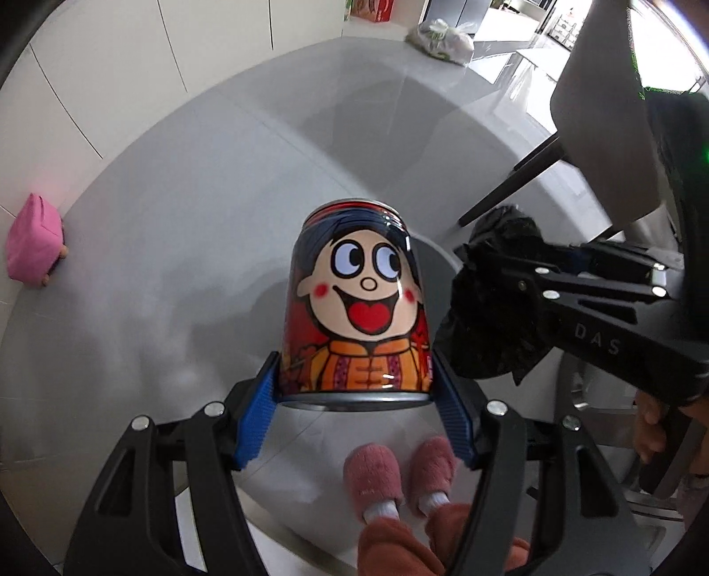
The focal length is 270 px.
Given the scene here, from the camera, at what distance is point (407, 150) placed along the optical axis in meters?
0.773

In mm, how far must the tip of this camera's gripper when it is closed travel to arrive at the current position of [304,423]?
494

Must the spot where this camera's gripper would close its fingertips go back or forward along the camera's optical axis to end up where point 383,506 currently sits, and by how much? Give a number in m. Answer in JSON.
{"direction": "forward", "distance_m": 0.299}

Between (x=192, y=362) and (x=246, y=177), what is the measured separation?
509 mm

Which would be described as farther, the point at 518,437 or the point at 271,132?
the point at 271,132

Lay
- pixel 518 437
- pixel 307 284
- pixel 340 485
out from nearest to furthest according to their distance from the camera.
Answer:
pixel 518 437, pixel 307 284, pixel 340 485

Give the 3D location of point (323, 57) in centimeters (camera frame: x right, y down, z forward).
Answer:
(-15.0, -106.2, 91.3)

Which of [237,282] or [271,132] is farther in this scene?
[271,132]

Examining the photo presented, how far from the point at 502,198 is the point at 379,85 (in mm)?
723

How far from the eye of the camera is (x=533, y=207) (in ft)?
2.565

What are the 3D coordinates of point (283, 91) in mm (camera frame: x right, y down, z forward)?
(-273, -742, 807)

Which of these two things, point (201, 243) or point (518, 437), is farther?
point (201, 243)

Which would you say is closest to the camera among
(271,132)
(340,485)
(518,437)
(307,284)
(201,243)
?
(518,437)

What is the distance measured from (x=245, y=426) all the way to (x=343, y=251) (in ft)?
0.221

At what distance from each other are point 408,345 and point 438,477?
2.018 ft

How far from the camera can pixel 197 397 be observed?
1.690 feet

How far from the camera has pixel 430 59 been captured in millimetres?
1011

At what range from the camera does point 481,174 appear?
0.790 metres

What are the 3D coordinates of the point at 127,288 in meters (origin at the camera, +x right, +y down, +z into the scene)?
(-0.625, 0.002, 0.552)

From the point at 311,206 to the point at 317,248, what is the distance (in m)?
0.612

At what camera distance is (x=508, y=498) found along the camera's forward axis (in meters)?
0.039

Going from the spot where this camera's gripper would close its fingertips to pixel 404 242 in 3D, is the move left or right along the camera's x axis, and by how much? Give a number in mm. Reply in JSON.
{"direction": "right", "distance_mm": 20}

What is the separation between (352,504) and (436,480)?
0.205 metres

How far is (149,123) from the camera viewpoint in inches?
27.16

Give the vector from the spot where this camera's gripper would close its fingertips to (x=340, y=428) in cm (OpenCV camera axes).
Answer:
(-3.2, 27.3, 41.1)

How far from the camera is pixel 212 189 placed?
0.657 metres

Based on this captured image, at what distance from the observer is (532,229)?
13.7 cm
